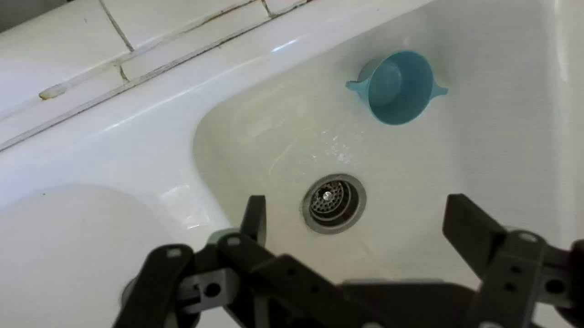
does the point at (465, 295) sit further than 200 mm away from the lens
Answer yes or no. No.
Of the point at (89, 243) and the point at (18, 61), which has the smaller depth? The point at (18, 61).
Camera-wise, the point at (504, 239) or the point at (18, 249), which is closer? The point at (504, 239).
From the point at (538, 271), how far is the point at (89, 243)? 477 mm.
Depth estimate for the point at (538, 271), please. 92 mm.
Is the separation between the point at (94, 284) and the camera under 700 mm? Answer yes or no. Yes.
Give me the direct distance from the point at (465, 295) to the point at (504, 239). 42 mm.
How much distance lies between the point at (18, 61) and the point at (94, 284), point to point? 348 mm.
